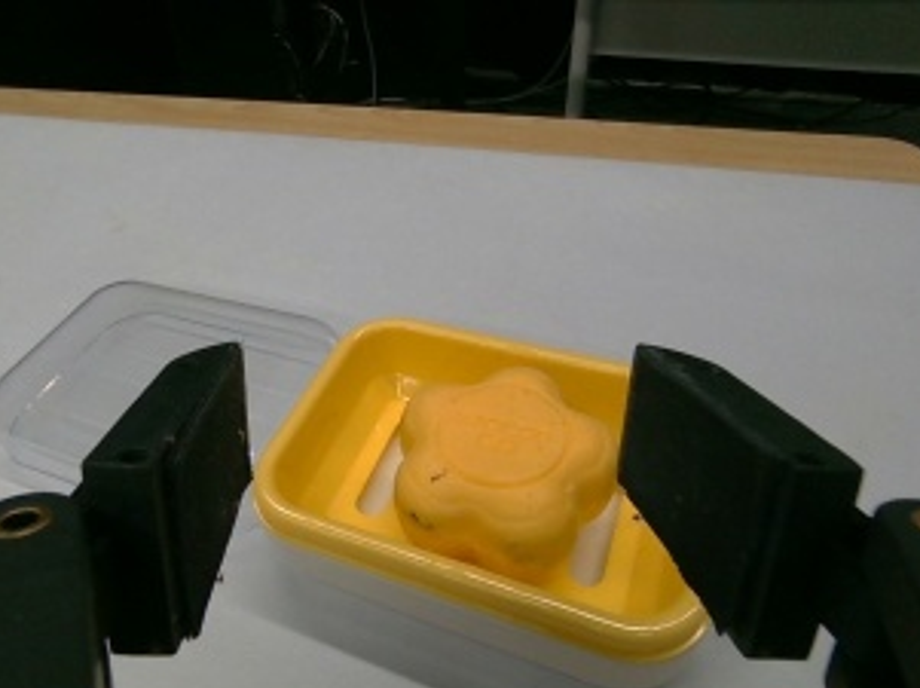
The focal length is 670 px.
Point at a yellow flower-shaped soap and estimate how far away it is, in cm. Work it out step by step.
Pixel: (505, 481)
Edges: (401, 434), (605, 499)
Size in the image = sqrt((605 - 401)^2 + (499 - 434)^2) = 214 px
Real size ≈ 6.0 cm
Distance from the camera = focal length * real size / size in the image = 670 * 6.0 / 214 = 18.8 cm
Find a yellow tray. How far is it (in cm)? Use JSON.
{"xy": [634, 619], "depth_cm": 15.6}
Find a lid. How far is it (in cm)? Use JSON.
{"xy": [74, 383], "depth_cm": 29.1}
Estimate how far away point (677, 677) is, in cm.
18.0
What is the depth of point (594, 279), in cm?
30.1
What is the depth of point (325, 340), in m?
0.292
